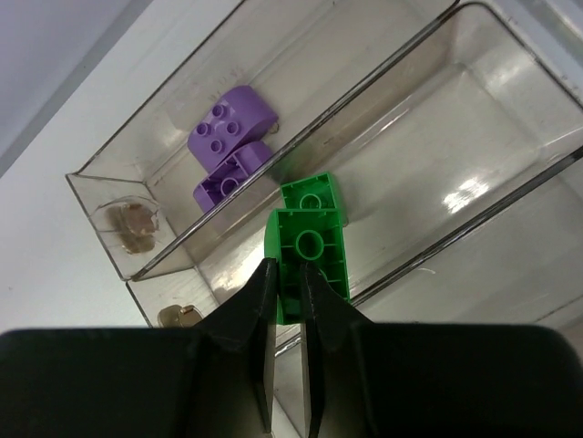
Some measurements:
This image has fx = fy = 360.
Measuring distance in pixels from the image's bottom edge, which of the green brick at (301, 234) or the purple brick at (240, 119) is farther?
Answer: The purple brick.
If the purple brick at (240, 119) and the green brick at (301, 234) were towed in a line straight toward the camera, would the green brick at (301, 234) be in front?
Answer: Yes.
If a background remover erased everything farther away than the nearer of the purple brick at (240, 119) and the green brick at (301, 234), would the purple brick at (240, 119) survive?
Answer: No.
